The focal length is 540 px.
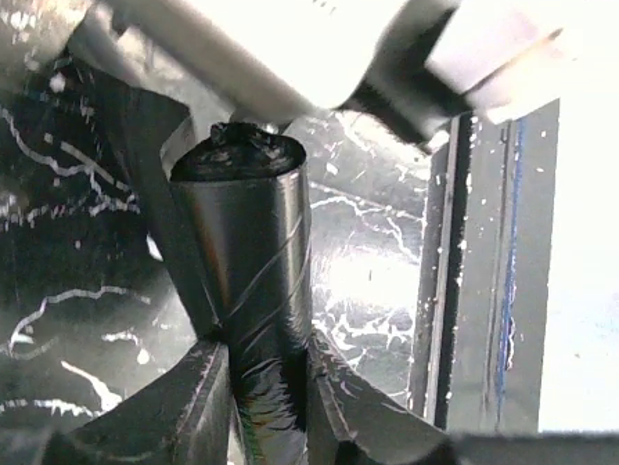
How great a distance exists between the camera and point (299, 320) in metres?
0.126

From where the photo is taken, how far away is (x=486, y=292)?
0.435 meters

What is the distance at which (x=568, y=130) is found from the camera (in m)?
0.522

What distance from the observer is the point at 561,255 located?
50.2cm

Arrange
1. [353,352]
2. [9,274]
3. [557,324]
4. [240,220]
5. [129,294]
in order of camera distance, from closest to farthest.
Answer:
1. [240,220]
2. [9,274]
3. [129,294]
4. [353,352]
5. [557,324]

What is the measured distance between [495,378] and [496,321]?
4.5 cm

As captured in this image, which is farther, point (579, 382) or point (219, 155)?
point (579, 382)

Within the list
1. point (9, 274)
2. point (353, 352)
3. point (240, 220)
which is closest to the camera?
point (240, 220)

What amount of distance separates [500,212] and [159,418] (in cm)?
41.2

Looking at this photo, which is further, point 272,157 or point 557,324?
point 557,324

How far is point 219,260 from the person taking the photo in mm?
115

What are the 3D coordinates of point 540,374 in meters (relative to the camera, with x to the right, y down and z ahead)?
(0.199, 0.123, 0.469)

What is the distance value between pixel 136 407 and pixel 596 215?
553mm

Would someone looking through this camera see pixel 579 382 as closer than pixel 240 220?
No

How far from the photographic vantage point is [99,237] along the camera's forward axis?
255mm

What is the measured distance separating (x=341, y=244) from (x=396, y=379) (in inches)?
4.12

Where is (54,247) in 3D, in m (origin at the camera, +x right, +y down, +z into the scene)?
(-0.118, 0.007, 0.242)

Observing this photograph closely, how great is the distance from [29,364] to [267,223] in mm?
179

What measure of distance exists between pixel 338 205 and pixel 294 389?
22.2 cm

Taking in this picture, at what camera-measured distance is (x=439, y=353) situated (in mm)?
402

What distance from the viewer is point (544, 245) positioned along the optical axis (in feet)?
1.592

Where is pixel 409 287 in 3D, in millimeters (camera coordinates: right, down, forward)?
(70, 39, 384)

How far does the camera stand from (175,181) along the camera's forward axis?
11.0 cm
